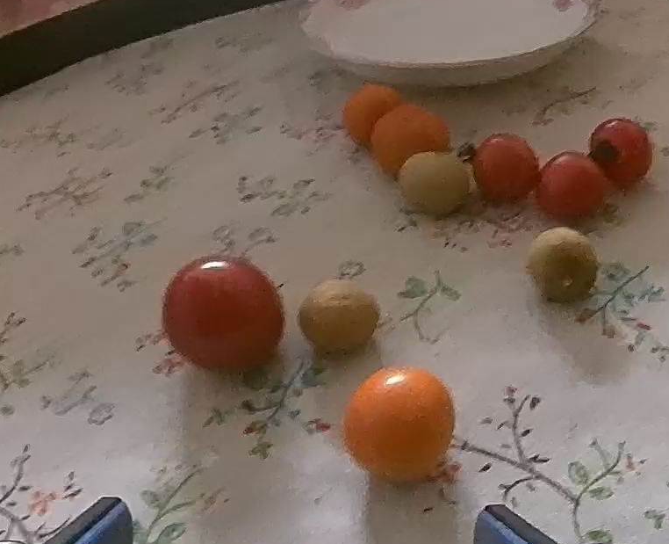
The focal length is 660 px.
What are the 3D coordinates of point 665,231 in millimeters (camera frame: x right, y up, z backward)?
(139, 21, -253)

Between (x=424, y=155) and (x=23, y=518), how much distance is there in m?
0.21

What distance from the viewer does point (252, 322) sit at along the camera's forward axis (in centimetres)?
21.8

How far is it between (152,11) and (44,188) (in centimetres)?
20.3

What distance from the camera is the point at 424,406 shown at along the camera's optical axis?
0.18m

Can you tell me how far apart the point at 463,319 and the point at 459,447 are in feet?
0.18

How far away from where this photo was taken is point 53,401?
237 mm

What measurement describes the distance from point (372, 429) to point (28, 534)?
12.3cm

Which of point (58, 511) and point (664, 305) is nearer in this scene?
point (58, 511)

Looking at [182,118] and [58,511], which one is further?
[182,118]

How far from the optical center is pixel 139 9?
48.2cm

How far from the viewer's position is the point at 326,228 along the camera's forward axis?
0.29 m

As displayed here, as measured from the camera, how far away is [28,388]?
0.24 meters

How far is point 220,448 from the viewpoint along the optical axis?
0.693 feet

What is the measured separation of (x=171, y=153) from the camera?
0.36 m

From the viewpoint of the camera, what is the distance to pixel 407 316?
0.24 metres

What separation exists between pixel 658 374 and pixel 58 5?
19.18 inches

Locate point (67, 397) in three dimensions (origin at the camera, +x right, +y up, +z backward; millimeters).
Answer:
(-104, -47, -238)

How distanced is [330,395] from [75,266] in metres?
0.15

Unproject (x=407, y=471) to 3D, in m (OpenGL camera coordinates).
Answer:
(0.021, -0.057, -0.182)

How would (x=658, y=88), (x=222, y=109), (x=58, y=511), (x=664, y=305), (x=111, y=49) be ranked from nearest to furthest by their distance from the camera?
(x=58, y=511), (x=664, y=305), (x=658, y=88), (x=222, y=109), (x=111, y=49)

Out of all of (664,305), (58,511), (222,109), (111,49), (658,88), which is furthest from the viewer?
(111,49)

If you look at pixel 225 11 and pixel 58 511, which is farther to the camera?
pixel 225 11
